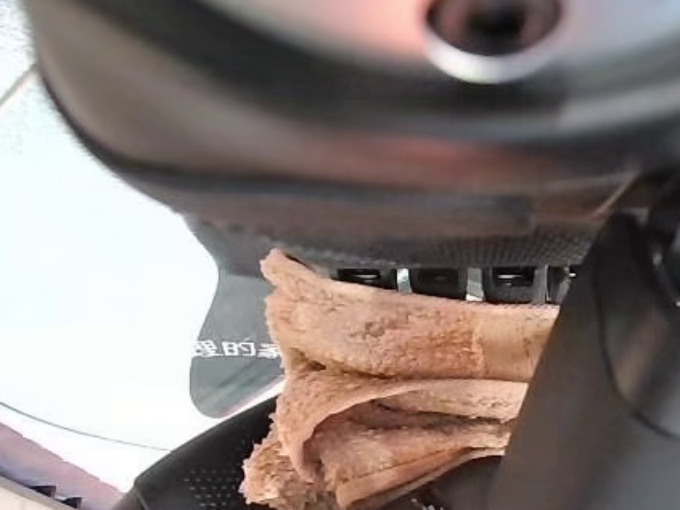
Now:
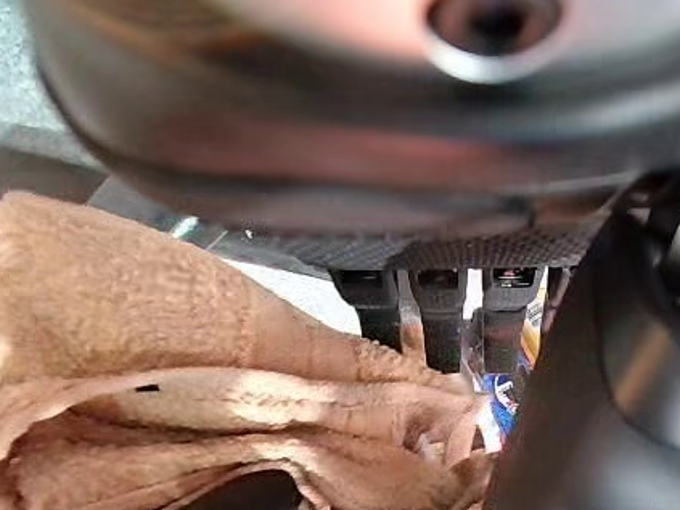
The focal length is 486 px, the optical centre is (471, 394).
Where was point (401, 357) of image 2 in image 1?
hidden
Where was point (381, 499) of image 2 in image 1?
out of view
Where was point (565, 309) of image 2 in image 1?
on the gripper
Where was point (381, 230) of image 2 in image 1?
on the gripper
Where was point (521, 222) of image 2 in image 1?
on the gripper
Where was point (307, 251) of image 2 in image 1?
on the gripper
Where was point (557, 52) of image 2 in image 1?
on the gripper
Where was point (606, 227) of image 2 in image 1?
on the gripper
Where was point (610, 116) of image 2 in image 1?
on the gripper
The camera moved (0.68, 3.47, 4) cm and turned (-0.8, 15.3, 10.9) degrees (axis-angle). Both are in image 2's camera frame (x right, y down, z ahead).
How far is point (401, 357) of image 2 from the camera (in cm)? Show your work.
Match in image 1: hidden, so can't triangulate
Depth by eye ≈ 14.5 cm
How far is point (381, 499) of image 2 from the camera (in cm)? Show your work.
Match in image 1: out of view, so can't triangulate
Depth by eye ≈ 13.3 cm
